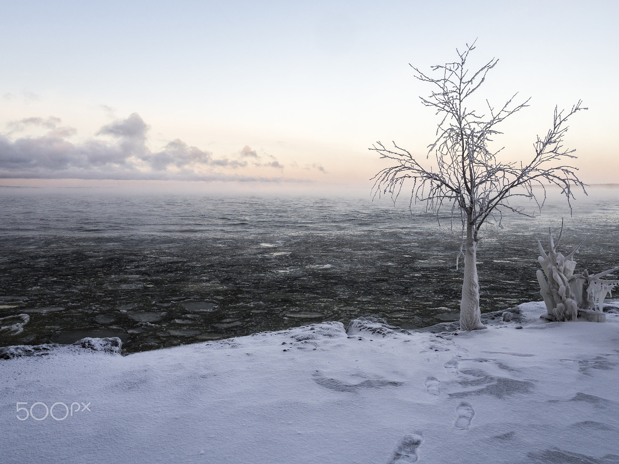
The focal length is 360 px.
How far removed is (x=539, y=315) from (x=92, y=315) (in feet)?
25.3

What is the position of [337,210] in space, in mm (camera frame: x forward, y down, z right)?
(38012, -2285, 2981)

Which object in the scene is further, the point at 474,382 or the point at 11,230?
the point at 11,230

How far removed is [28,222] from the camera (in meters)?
23.4

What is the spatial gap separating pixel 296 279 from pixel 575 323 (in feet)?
20.0

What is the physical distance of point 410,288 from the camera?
849 centimetres

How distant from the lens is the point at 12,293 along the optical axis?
7.96m

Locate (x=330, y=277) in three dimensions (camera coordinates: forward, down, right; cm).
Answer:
(970, 123, 56)

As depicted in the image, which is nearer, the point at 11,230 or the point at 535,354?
the point at 535,354

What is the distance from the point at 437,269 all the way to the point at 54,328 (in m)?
9.22

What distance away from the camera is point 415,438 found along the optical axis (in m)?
2.46

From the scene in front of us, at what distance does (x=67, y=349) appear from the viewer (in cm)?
440

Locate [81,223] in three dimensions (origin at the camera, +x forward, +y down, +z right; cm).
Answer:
(2327, -56, -1486)

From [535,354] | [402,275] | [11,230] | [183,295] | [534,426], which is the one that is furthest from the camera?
[11,230]

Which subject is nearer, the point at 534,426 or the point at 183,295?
the point at 534,426

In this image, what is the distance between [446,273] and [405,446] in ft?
27.2

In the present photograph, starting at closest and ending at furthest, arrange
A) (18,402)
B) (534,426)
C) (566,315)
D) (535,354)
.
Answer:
(534,426)
(18,402)
(535,354)
(566,315)

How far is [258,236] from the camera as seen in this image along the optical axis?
714 inches

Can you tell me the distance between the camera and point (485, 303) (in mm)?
7319

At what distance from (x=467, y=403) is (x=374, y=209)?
38.5 metres

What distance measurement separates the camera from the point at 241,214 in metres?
32.1

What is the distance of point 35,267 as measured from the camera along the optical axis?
10650 millimetres

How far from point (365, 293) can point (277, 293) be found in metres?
2.01
